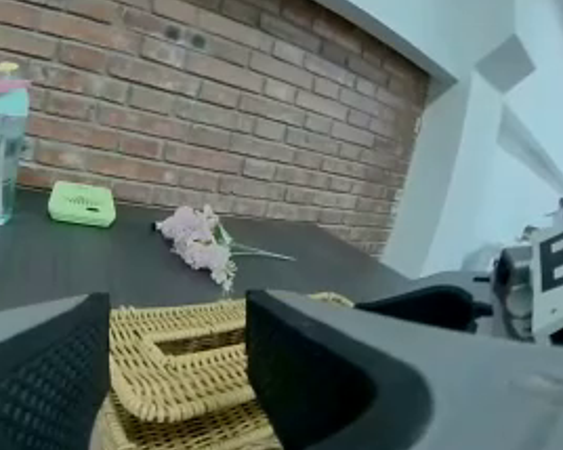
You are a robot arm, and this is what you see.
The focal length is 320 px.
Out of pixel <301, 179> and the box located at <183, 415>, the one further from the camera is pixel <301, 179>.
